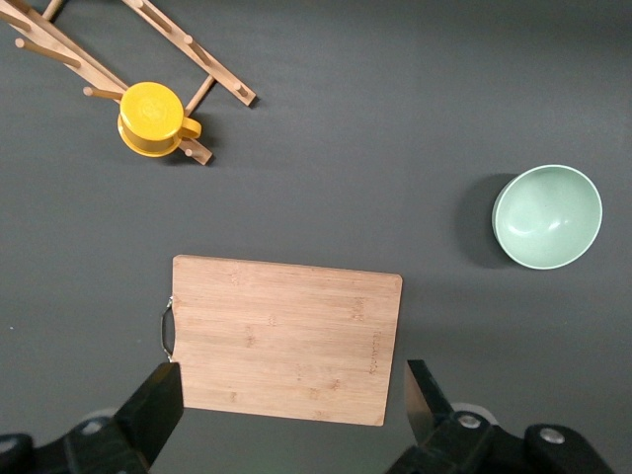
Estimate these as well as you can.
- In this image, is the cutting board narrower than 200 mm?
A: No
B: Yes
- A
